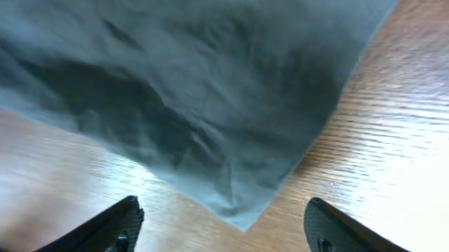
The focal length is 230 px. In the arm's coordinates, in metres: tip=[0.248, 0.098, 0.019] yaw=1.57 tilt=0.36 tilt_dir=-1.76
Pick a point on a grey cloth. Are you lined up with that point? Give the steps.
Grey cloth: at (197, 82)
Where the gripper would land: (237, 179)
Error right in the image ≈ -0.021 m
Error up in the image ≈ 0.047 m
Image right, in the arm's axes = (cos(yaw), sin(yaw)) = (cos(1.57), sin(1.57)) = (0.001, 1.000)
Image up, in the arm's axes = (-sin(yaw), cos(yaw)) = (-1.000, 0.001)
Move = error right × image right + error up × image up = -0.021 × (0.001, 1.000) + 0.047 × (-1.000, 0.001) = (-0.047, -0.021) m
Goal = tip + move = (0.248, 0.098) + (-0.047, -0.021) = (0.201, 0.077) m
Distance to move = √((-0.047)² + (-0.021)²) = 0.051 m
Lined up (within 0.02 m)? 0.051 ≥ 0.02, so no
